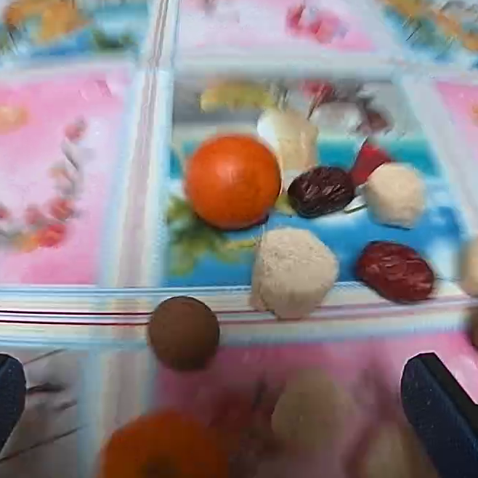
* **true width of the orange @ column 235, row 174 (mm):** 32
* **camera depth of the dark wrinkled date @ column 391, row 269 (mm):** 139
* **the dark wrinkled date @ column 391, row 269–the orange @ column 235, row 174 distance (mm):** 60
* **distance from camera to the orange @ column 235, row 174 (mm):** 143
